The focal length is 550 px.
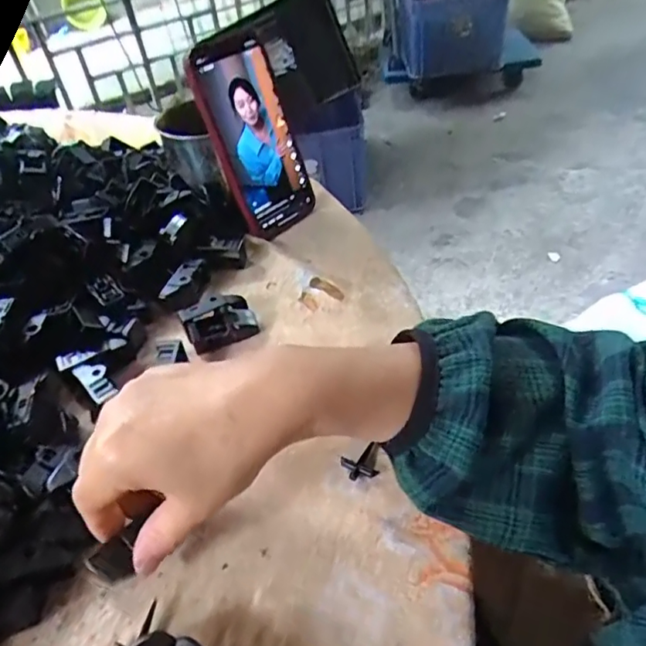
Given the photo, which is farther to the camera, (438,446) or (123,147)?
(123,147)

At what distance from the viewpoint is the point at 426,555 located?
277 millimetres

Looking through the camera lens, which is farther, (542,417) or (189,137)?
(189,137)

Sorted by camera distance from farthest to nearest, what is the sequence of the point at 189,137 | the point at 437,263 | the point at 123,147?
the point at 437,263, the point at 123,147, the point at 189,137

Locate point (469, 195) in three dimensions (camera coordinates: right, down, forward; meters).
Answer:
(0.572, -0.499, 2.141)

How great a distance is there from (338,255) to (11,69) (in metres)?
2.450

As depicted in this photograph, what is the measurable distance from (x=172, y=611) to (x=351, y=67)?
1.748 meters

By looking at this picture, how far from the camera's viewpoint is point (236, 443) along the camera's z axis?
9.17 inches

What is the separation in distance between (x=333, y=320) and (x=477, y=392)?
161 millimetres

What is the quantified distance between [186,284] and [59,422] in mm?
143

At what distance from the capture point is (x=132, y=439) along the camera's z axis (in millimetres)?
237

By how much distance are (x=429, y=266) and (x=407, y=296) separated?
4.445 feet

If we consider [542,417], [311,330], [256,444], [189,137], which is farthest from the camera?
[189,137]

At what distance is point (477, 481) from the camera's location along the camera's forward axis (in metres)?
0.284

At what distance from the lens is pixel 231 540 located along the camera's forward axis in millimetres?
292

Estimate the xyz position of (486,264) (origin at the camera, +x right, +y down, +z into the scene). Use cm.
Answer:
(53.9, -19.2, 180.7)

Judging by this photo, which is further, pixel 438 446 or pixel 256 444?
pixel 438 446

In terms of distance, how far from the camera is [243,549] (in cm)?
28.9

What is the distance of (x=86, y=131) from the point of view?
723 millimetres

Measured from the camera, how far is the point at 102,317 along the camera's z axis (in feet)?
1.311

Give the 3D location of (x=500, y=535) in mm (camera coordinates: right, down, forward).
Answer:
(91, 109, 281)

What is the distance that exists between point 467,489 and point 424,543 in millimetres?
35

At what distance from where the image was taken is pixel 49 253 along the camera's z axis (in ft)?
1.354
